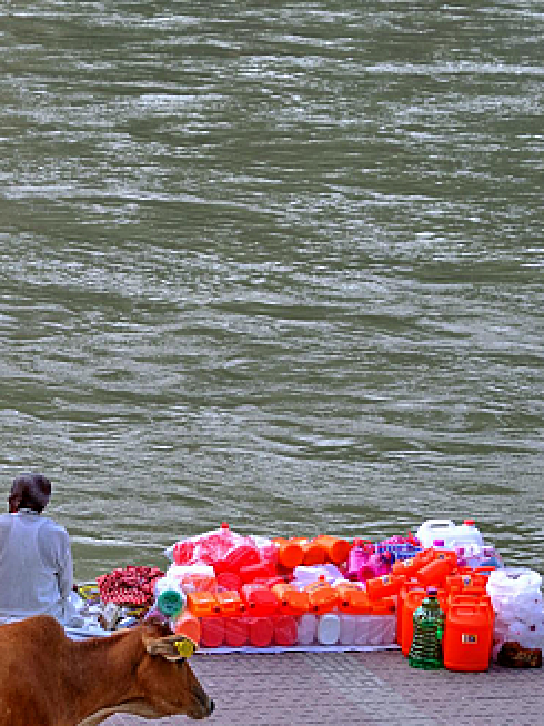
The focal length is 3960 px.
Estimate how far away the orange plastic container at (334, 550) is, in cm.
2060.9
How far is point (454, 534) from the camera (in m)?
21.109
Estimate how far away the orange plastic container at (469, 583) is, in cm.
1926.6
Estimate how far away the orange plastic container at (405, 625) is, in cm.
1917.2
